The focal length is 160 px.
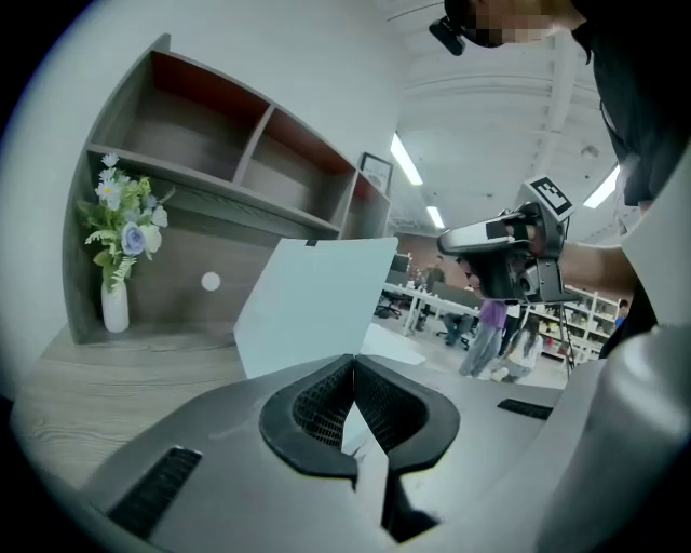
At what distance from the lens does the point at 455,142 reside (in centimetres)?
157.9

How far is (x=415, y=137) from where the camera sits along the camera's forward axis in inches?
70.32

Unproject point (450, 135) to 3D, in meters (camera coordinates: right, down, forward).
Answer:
(1.289, -1.787, 1.503)

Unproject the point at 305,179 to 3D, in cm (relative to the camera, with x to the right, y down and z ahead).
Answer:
(-15.0, -31.8, 48.9)

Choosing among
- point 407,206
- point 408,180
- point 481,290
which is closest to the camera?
point 481,290

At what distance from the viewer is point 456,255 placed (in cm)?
17.4

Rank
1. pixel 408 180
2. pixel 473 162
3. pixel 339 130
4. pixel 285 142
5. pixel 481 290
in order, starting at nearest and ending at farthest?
pixel 481 290 < pixel 285 142 < pixel 339 130 < pixel 473 162 < pixel 408 180

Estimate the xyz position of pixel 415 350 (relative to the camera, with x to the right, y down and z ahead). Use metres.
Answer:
(0.239, 0.279, 0.546)

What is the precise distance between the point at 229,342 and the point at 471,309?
2595mm

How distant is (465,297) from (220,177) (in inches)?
108.53

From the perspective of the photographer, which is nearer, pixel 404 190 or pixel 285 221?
pixel 285 221

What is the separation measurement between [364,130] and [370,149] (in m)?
0.098

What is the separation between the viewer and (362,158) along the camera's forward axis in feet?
2.113

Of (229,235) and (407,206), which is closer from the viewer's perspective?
(229,235)

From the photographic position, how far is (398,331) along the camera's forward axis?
2774mm

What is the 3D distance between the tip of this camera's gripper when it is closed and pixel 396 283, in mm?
2742

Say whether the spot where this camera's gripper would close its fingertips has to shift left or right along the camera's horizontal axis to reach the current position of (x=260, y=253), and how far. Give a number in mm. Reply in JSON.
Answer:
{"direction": "left", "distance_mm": 272}

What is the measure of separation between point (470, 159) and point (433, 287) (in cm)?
203.2

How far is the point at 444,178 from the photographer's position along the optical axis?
245.9 centimetres

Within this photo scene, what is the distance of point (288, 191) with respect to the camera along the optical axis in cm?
46.0

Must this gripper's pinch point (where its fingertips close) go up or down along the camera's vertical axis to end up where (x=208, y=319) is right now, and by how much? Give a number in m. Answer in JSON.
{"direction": "down", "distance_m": 0.069}

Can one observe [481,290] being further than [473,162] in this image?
No

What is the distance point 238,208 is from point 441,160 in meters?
2.902

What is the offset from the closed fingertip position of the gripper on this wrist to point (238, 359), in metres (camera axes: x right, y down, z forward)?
(-0.234, 0.117, 0.161)

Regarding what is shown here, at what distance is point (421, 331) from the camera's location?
301.5cm

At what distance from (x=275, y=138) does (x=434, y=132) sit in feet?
7.519

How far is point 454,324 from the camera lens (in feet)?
8.045
